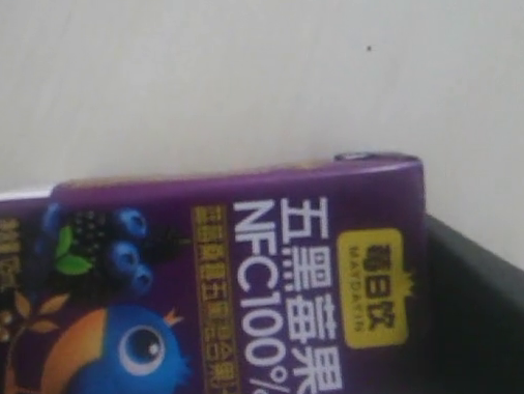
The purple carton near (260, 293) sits four centimetres from the gripper's fingertips.
